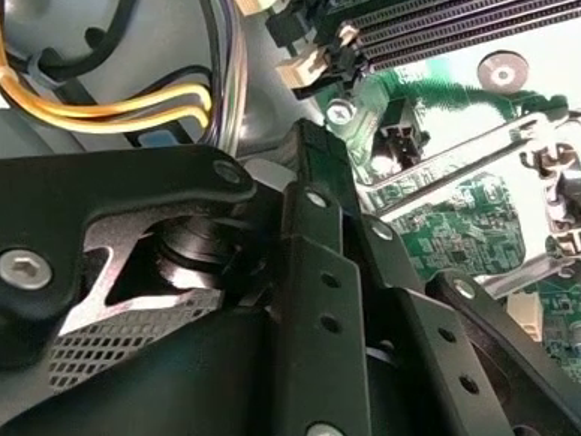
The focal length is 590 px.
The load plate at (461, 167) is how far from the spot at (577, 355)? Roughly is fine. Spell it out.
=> ten centimetres
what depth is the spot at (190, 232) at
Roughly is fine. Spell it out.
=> eleven centimetres
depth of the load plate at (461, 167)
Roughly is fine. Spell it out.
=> sixteen centimetres
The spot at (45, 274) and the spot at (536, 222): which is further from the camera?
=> the spot at (536, 222)
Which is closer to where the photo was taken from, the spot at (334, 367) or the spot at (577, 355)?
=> the spot at (334, 367)
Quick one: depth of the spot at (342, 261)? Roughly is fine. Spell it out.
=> ten centimetres
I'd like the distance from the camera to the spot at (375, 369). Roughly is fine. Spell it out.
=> nine centimetres
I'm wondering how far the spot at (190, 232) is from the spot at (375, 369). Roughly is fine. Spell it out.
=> four centimetres
